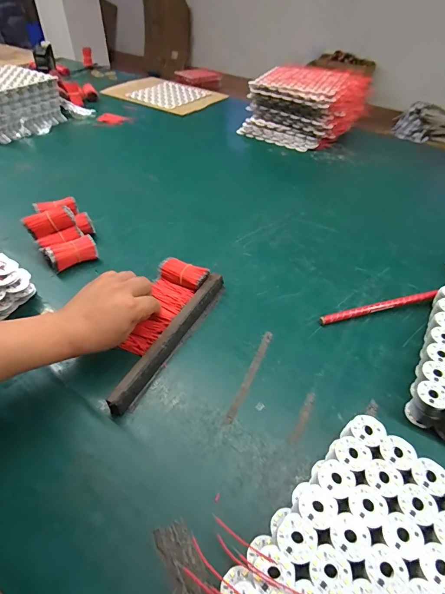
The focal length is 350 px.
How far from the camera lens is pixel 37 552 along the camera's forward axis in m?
0.29

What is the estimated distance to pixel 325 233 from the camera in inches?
24.95

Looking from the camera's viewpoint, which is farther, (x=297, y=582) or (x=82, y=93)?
(x=82, y=93)

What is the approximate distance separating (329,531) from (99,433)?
23.6 centimetres

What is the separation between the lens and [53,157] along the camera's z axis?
82.8cm

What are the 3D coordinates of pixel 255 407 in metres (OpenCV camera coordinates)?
(0.037, 0.124, 0.390)

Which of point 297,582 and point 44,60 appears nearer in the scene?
point 297,582

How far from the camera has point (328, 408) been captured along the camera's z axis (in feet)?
1.27

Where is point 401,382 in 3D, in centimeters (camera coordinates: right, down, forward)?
(21.7, 10.4, 42.0)

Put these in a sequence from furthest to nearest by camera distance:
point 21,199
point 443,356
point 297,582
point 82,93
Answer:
1. point 82,93
2. point 21,199
3. point 443,356
4. point 297,582

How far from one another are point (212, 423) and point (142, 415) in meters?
0.08

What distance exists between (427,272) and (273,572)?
496mm

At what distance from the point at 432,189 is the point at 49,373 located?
853 mm

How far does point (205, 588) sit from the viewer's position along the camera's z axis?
10.89 inches

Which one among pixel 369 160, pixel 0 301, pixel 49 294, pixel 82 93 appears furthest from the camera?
pixel 82 93

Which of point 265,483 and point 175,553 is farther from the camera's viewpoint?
point 265,483

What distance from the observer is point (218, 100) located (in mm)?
1179

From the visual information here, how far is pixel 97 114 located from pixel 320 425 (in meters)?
1.08

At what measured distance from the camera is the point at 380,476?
314 millimetres

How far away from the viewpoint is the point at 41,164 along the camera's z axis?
809 millimetres

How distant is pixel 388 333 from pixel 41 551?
0.45 meters

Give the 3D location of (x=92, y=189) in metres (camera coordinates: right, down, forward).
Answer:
(-0.274, -0.226, 0.729)

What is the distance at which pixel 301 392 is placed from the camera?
40.3 centimetres
